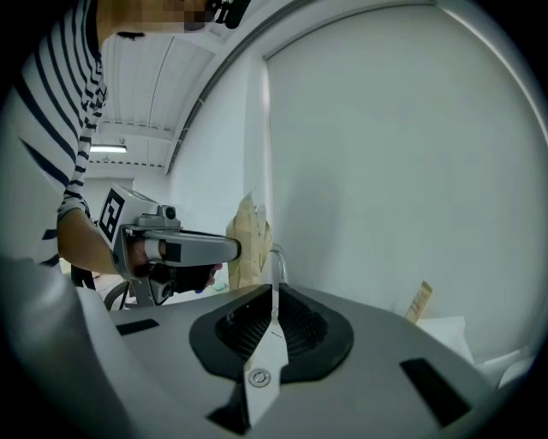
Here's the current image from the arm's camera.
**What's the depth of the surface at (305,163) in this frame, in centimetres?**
52.9 centimetres.

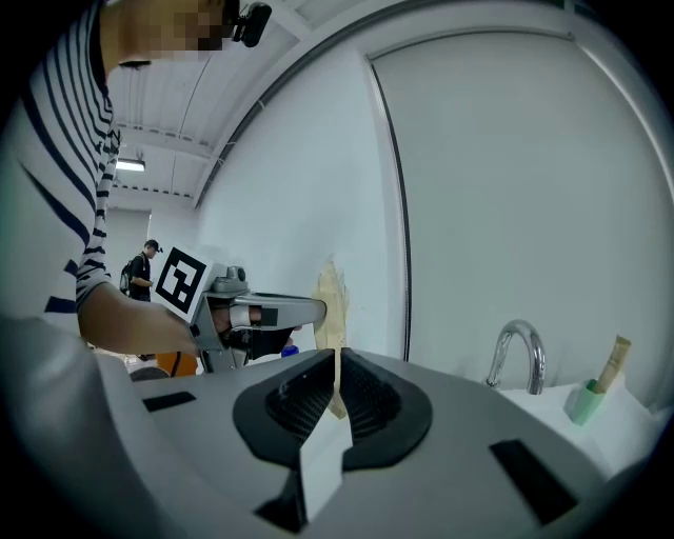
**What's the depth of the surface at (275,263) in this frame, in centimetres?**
68.6 centimetres.

